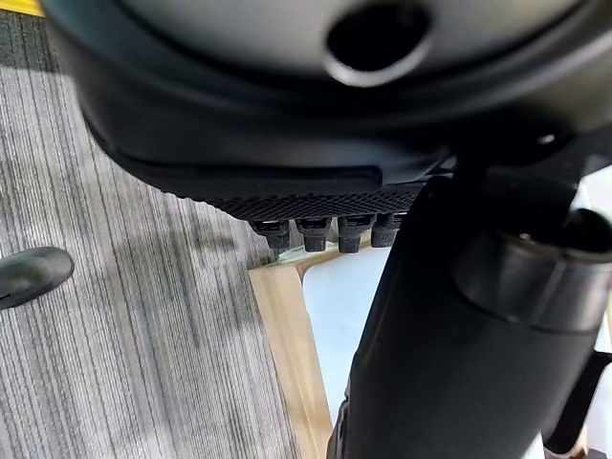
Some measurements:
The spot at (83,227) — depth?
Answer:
Roughly 45.0cm from the viewpoint.
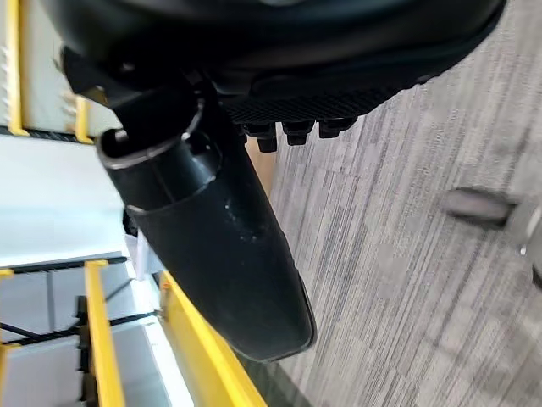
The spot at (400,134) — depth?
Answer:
Roughly 65.8cm from the viewpoint.
